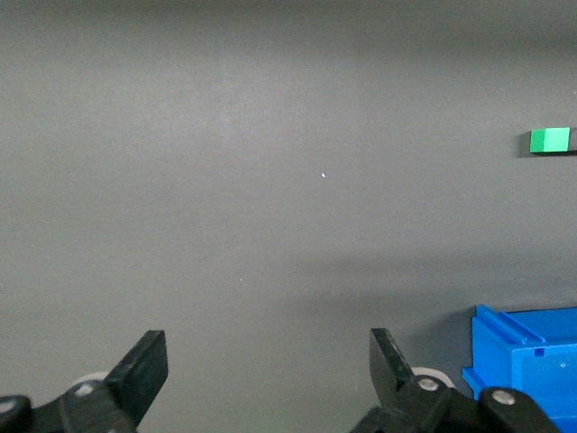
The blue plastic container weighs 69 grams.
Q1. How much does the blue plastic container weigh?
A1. The blue plastic container weighs 69 grams.

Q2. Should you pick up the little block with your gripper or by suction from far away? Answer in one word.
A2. Gripper

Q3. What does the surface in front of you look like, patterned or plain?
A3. It is a plain grey surface with a few tiny pale specks.

Q4. Compare the green cube @ (550, 139) with the spot at pixel (419, 420): which one is closer to the camera?
A4. spot at pixel (419, 420)

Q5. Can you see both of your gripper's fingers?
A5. Yes, both are visible.

